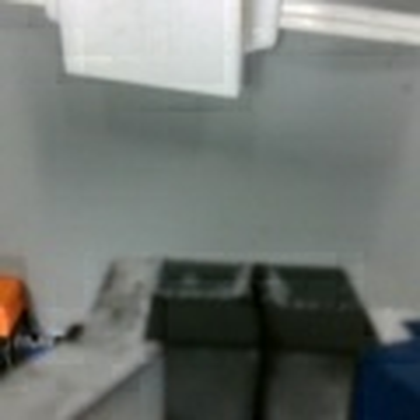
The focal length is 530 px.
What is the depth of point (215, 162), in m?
0.165
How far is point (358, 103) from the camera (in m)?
0.153
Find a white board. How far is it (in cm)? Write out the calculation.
Location: (190, 47)
Edge pixels: (64, 49), (239, 49)
Size in pixels = 239 - 64 = 175 px
True size ≈ 4.2 cm
Distance = focal length × true size / size in pixels = 530 × 4.2 / 175 = 12.7 cm
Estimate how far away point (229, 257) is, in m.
0.183
